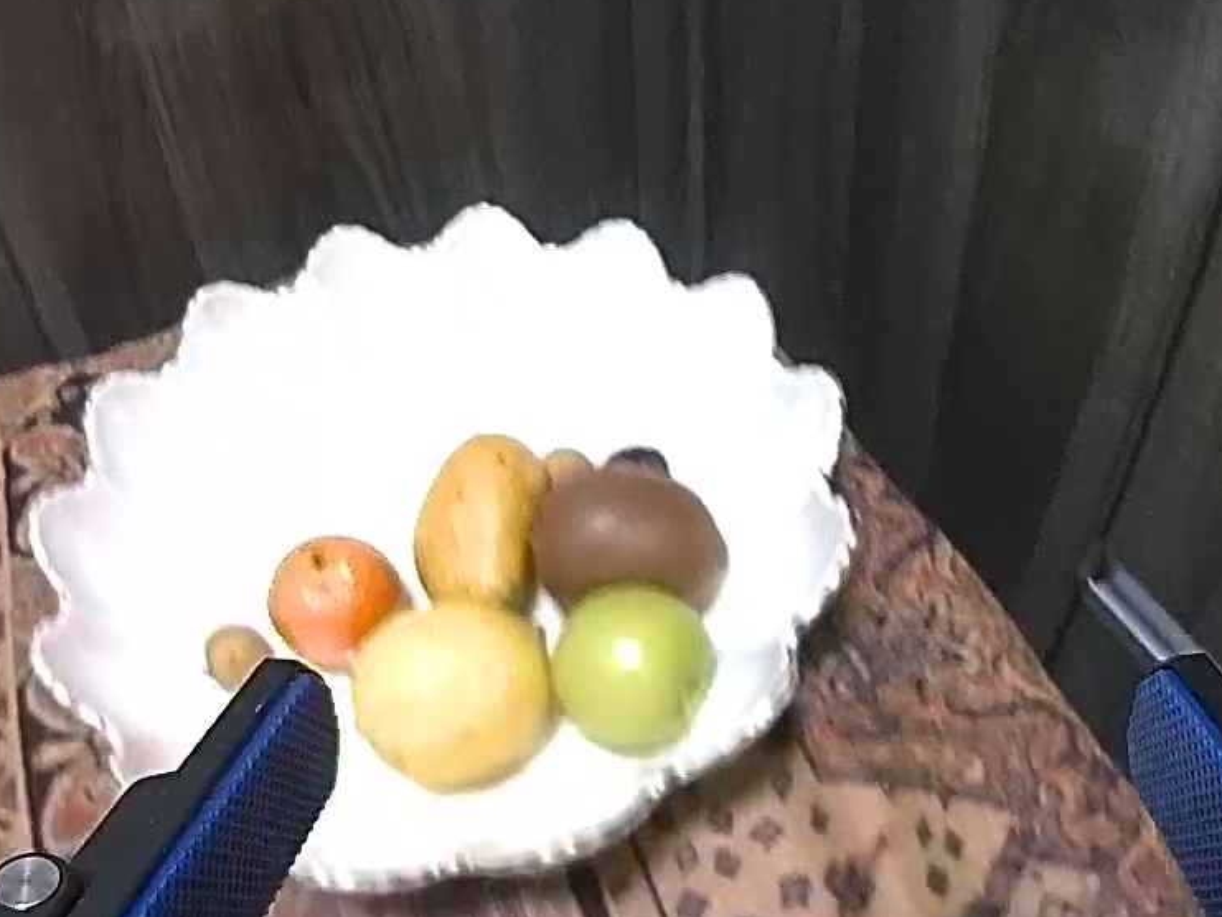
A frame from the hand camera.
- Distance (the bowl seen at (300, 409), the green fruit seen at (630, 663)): 20 cm
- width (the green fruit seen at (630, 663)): 5 cm
